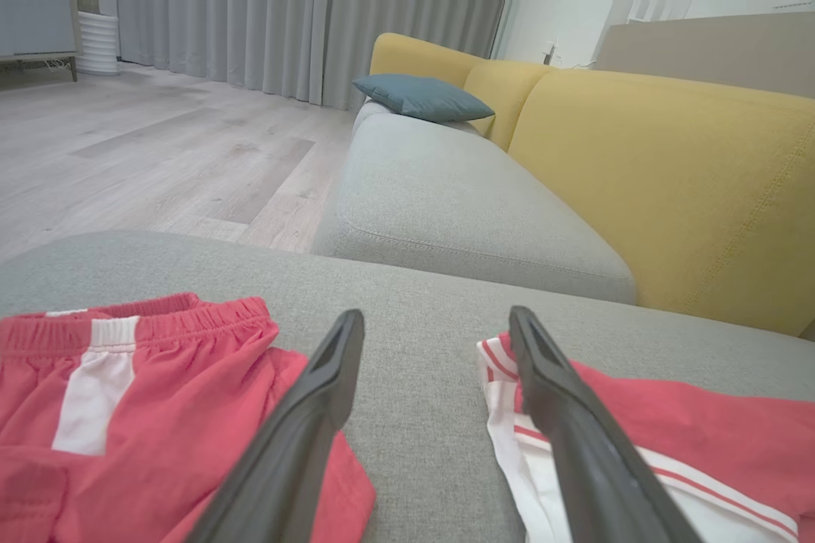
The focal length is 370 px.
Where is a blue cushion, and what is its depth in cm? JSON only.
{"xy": [423, 97], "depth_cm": 147.9}
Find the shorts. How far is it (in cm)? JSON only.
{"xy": [140, 391], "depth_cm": 15.8}
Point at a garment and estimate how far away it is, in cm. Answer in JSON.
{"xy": [742, 453], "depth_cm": 20.8}
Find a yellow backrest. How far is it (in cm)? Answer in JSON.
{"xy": [705, 173], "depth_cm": 59.4}
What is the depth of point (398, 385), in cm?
23.3
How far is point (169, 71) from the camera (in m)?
2.984
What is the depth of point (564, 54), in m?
1.824
